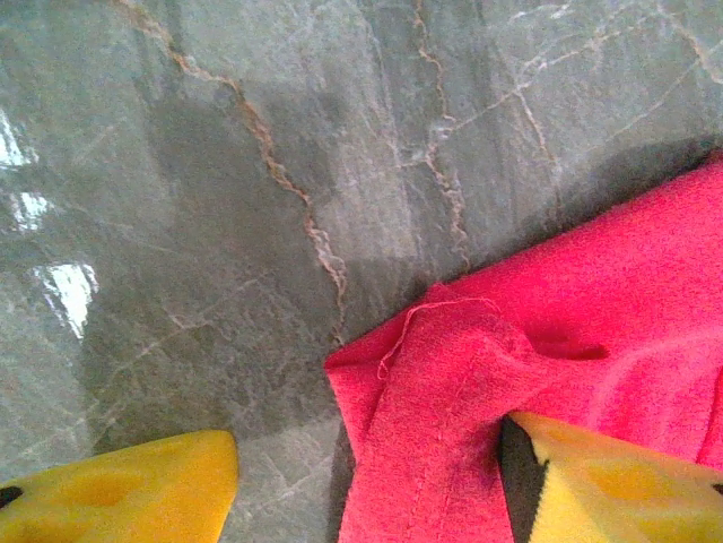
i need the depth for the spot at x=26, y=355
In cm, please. The spot at x=26, y=355 sits about 7.8 centimetres away.
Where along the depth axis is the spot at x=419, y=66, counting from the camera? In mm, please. I'd estimate 80 millimetres.
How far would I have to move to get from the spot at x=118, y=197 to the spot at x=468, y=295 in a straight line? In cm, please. About 6.7 centimetres apart.
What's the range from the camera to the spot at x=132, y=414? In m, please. Maybe 0.085 metres.
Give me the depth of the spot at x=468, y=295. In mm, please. 89 millimetres.
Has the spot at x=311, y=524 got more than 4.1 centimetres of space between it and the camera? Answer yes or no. yes
